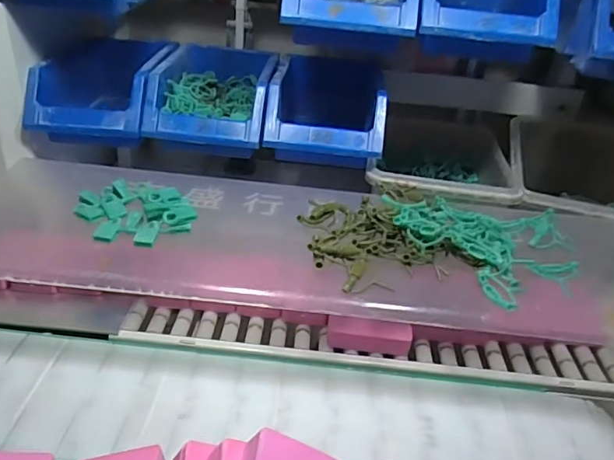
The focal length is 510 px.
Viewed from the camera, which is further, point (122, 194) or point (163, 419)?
point (122, 194)

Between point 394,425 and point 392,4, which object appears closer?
point 394,425

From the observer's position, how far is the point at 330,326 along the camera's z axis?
48.6 cm

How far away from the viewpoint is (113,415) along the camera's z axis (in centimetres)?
39.3

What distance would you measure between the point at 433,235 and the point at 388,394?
0.139m

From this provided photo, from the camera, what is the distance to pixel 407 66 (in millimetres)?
655

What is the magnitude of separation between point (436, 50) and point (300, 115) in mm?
189

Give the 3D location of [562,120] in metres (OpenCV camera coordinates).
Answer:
(0.335, -0.145, 0.674)

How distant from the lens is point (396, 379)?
0.449 metres

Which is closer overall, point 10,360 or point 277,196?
point 10,360

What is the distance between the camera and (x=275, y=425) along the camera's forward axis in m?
0.401

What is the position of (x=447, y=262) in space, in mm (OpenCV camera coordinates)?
(118, 27, 431)

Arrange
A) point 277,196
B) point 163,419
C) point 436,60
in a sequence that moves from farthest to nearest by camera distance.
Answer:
1. point 436,60
2. point 277,196
3. point 163,419

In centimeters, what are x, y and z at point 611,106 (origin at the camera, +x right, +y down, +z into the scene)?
(37.7, -15.3, 63.6)

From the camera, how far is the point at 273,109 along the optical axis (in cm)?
52.7

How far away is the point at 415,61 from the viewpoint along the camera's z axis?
64.8 cm

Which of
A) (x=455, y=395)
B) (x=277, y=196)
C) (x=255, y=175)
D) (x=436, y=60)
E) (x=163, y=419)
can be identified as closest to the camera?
(x=163, y=419)

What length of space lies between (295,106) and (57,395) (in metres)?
0.440

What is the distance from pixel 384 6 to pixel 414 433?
371 millimetres

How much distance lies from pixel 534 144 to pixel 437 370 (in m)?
0.382

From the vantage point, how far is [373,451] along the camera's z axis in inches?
15.28

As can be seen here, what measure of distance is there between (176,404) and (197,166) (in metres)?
0.431

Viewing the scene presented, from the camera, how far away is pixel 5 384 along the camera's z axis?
406 millimetres
